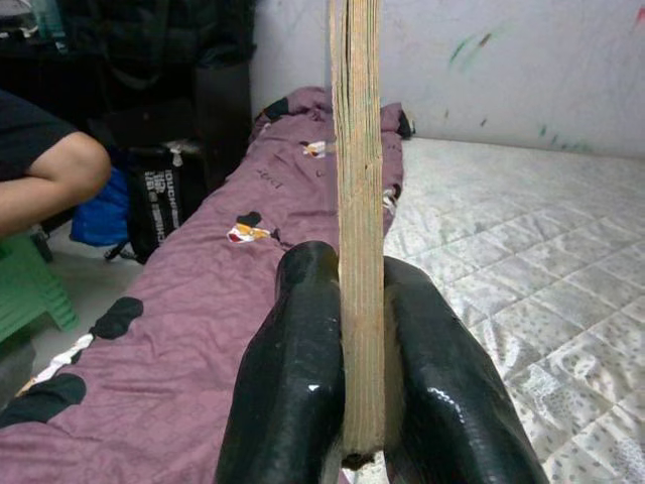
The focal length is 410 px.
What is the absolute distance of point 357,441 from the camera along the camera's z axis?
0.237 feet

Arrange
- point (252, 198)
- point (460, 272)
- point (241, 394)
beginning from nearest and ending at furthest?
point (241, 394)
point (460, 272)
point (252, 198)

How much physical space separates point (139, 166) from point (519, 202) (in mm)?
1067

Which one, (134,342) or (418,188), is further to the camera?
(418,188)

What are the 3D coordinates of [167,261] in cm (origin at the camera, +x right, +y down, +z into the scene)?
(-28.1, 3.7, 72.9)

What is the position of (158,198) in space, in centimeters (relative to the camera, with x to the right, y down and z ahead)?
(-51.8, -13.4, 127.2)

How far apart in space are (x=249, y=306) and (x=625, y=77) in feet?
4.14

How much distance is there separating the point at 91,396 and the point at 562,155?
1.35 metres

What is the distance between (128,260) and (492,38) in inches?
53.13

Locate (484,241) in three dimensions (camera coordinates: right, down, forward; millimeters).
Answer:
(320, 1, 819)

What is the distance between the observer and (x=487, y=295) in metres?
0.68

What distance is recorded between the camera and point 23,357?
3.356 feet

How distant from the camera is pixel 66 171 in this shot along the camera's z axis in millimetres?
838

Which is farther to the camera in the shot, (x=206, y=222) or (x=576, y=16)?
(x=576, y=16)

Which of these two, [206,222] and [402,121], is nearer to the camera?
[206,222]

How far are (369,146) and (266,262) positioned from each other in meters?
0.65

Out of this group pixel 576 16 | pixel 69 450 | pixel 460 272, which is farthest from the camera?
pixel 576 16

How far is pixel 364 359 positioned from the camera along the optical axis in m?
0.07

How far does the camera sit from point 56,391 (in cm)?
48.7

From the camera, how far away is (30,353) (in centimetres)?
103.7

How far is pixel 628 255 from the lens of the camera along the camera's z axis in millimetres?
789

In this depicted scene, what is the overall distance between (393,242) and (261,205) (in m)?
0.29

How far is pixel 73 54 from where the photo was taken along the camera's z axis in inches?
41.44
